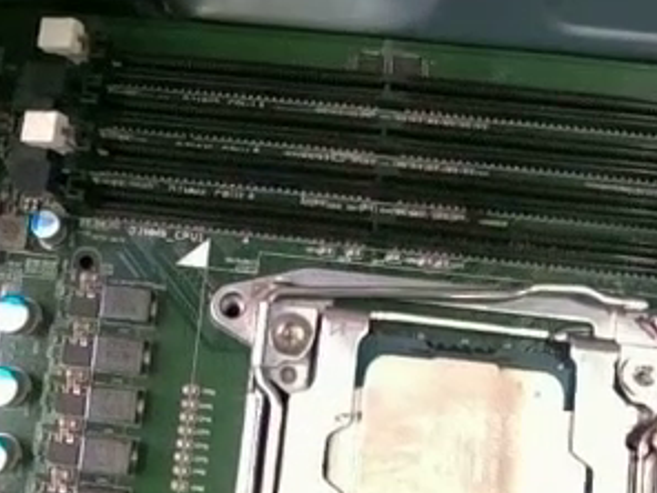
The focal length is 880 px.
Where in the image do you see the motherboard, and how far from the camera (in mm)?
[47, 405], 177 mm

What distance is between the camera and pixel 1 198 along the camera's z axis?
7.28 inches

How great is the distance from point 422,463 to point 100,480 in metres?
0.064

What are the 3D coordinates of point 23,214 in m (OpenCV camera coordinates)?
(-0.066, -0.007, 0.185)

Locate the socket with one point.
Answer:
(460, 467)

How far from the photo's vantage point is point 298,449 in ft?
0.571

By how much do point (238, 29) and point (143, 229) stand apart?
0.163 feet

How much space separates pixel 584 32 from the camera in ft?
0.639

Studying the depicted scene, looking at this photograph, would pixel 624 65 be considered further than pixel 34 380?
Yes

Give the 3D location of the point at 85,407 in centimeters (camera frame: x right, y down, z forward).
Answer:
(-5.0, 3.3, 17.6)

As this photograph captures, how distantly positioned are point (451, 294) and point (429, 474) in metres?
0.036

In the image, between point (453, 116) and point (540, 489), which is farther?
point (453, 116)

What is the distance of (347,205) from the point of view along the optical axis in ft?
0.624

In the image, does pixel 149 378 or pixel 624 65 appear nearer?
pixel 149 378

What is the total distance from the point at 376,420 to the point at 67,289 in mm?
70

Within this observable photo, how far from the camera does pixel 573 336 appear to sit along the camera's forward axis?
0.184 metres

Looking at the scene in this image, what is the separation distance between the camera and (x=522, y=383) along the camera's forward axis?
0.583 feet

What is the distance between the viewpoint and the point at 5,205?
185mm

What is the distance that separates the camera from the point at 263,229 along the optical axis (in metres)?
0.187
